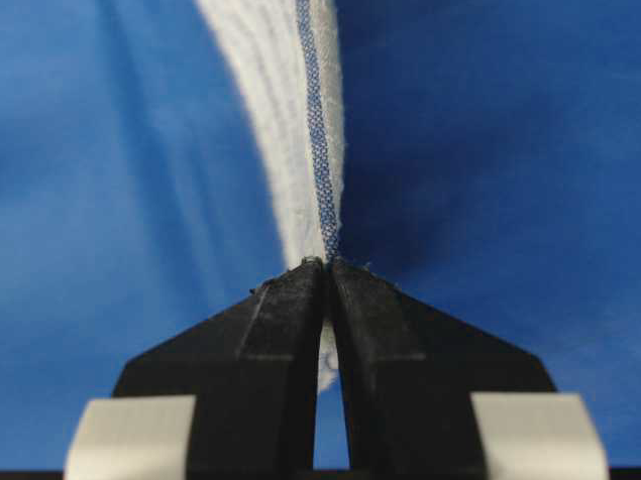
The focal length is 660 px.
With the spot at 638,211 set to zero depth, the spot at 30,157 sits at 2.8 inches.
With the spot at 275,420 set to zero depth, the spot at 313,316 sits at 1.5 inches.
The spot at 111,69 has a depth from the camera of 14.5 inches.
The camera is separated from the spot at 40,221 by 14.1 inches.
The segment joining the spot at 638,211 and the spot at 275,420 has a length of 10.6 inches.
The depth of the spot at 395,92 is 12.9 inches.
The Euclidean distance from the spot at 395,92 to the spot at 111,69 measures 6.4 inches.
